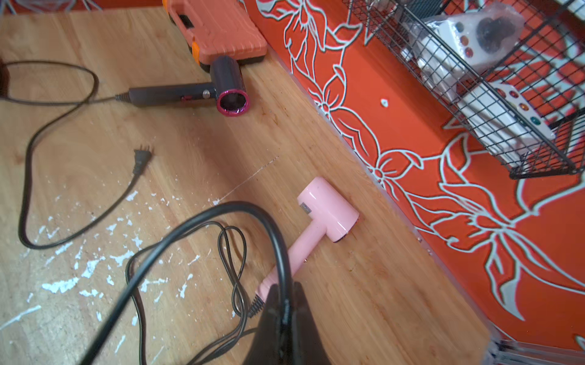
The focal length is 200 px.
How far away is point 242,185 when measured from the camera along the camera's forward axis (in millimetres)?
428

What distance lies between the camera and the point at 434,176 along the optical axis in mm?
451

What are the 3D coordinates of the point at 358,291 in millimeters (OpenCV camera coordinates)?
(142, 209, 403)

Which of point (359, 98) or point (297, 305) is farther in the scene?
point (359, 98)

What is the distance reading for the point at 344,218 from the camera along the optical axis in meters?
0.382

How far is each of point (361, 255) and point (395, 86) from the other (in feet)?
1.137

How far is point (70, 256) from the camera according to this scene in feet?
0.988

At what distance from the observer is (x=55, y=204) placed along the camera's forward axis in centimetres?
32.3

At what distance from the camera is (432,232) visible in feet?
1.659

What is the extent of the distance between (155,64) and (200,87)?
6.11 inches

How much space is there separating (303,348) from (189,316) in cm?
33.1

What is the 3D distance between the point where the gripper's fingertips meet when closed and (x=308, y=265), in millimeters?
323

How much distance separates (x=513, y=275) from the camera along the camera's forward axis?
1.344 ft

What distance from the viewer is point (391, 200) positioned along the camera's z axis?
1.751 ft

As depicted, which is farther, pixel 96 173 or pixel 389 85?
pixel 389 85

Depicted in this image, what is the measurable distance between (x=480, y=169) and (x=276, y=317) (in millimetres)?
486

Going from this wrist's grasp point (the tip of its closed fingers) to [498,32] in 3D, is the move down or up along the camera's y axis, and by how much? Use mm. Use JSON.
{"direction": "up", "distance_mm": 206}

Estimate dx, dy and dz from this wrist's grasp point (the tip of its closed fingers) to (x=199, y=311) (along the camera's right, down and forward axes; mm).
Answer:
(-136, 143, 224)

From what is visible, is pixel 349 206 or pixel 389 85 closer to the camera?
pixel 349 206

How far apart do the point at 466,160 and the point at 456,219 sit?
131 millimetres

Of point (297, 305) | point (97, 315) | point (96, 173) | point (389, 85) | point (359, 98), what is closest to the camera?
point (297, 305)

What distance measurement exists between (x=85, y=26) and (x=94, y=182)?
0.391m

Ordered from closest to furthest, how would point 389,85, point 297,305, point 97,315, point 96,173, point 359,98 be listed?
point 297,305
point 97,315
point 96,173
point 389,85
point 359,98

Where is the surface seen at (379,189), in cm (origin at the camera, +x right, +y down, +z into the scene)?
(24.5, 2.9, 53.7)

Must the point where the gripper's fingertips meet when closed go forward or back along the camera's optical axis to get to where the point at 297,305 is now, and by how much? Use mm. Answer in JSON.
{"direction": "back", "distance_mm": 18}

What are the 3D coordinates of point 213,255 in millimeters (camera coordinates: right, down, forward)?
(-127, 126, 357)

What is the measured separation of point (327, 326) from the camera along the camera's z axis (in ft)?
1.184
